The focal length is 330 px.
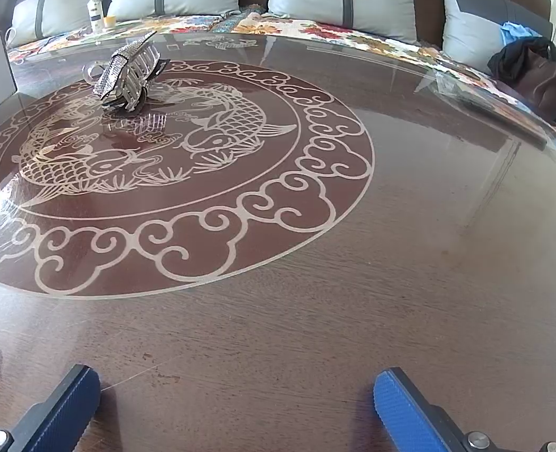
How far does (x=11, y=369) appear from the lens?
91 mm

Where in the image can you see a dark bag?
[540,70]

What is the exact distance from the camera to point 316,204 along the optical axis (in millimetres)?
178

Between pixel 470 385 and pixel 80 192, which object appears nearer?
pixel 470 385

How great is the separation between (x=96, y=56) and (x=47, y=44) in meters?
0.885

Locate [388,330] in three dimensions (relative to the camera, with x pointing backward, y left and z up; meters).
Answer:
(-0.128, -0.048, -0.042)

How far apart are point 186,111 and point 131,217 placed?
5.02 inches

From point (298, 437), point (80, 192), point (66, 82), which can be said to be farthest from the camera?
point (66, 82)

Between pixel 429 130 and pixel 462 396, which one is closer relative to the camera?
pixel 462 396

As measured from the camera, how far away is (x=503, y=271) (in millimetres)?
162

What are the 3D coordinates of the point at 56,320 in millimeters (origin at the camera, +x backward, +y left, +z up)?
(-112, 94, -38)

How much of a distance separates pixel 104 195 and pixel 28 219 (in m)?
0.052

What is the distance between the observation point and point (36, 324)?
0.355 ft

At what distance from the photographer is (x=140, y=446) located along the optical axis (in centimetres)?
8.3

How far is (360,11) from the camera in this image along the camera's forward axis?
0.955 meters

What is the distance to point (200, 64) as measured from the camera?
1.129 ft

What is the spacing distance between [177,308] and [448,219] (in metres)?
0.166

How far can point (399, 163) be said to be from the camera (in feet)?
0.730

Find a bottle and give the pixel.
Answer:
(95,10)
